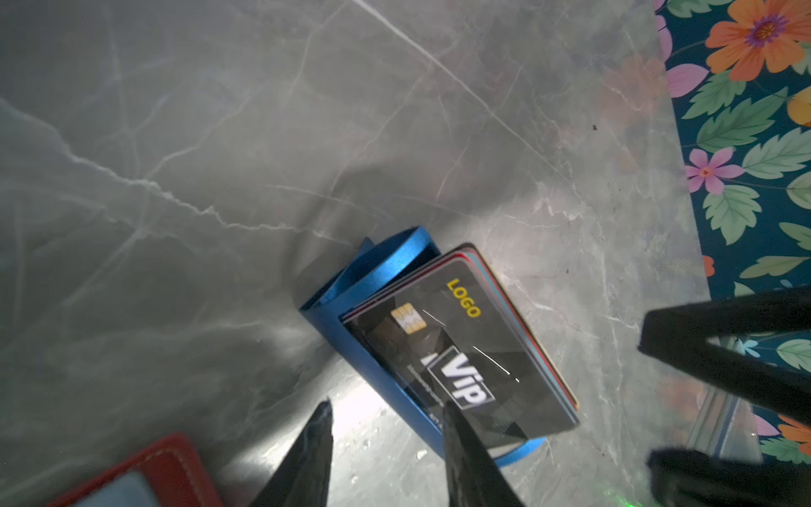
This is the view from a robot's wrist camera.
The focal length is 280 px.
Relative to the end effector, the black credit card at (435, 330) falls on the right.
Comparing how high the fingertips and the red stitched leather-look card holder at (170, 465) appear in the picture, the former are higher.
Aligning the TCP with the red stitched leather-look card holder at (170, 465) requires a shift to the left.
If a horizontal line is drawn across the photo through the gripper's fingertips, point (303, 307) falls above it.
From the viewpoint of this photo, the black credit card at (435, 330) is 0.098 meters away.
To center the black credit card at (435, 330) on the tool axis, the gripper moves 0.013 meters right and 0.022 meters up.
